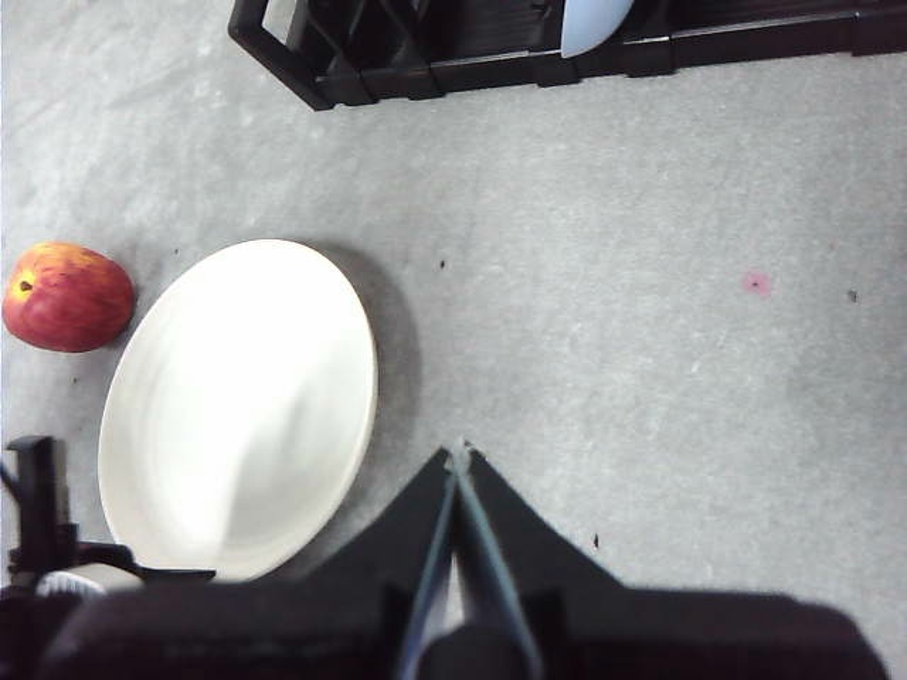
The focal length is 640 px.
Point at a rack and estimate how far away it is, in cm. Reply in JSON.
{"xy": [469, 51], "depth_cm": 36.7}
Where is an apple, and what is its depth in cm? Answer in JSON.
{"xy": [63, 295], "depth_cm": 40.4}
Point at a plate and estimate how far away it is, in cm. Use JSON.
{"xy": [243, 404], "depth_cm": 39.2}
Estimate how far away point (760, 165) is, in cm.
29.5
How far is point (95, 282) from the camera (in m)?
0.419
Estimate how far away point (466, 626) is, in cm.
7.3
